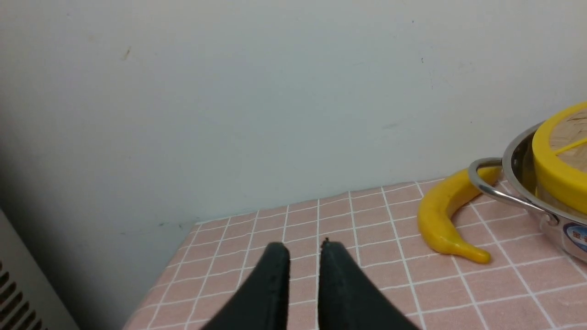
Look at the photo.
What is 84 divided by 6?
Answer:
It's 14.
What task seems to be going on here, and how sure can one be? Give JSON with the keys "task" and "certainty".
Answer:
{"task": "possibly moving a toy or real banana into or away from a metal container", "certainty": "low, as nothing is being held in view"}
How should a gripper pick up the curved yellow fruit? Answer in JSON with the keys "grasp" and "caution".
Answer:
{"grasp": "close the jaws across its narrow width near the middle", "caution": "squeeze gently and avoid bumping the metal handle beside it"}
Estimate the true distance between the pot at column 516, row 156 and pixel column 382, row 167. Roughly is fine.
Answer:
In the real scene, the pot at column 516, row 156 and pixel column 382, row 167 are separated by 200 millimeters, point to point.
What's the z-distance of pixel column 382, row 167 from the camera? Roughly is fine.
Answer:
The distance from the camera to pixel column 382, row 167 is 579 millimeters.
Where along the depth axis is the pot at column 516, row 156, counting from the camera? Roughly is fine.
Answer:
The distance from the camera to the pot at column 516, row 156 is 402 millimeters.
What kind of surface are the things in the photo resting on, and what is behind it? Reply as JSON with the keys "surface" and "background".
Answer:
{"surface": "pinkish-brown tiles with pale grout lines", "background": "plain white wall"}
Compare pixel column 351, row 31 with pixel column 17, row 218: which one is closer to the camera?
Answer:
From the camera's viewpoint, the closer of pixel column 351, row 31 and pixel column 17, row 218 is pixel column 351, row 31.
